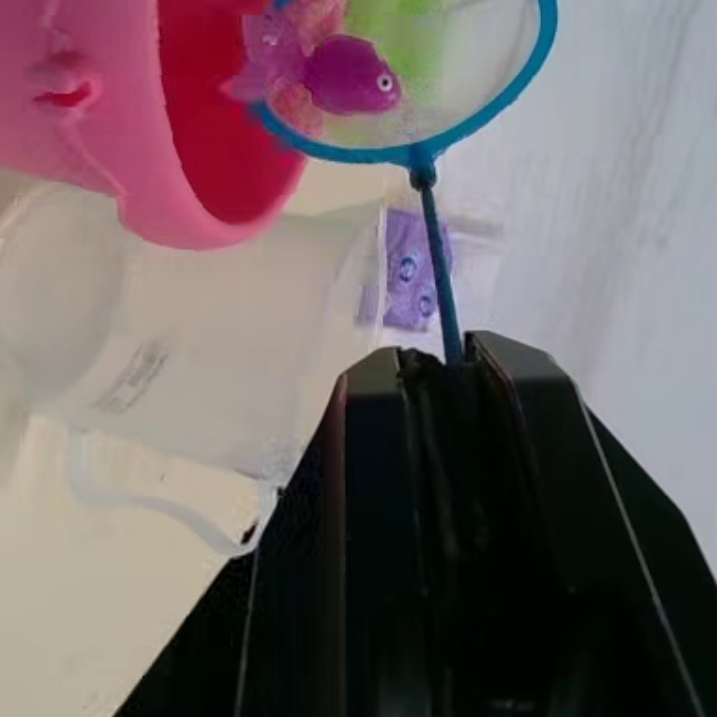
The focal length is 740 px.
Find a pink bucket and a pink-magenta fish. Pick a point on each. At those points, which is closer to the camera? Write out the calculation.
Pink bucket: at (51, 36), depth ~ 11.4 cm
Pink-magenta fish: at (342, 74), depth ~ 17.2 cm
Comparison: 11.4 < 17.2
Closer to the camera: pink bucket
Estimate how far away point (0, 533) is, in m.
0.238
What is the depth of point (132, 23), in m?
0.109
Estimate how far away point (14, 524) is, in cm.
24.2
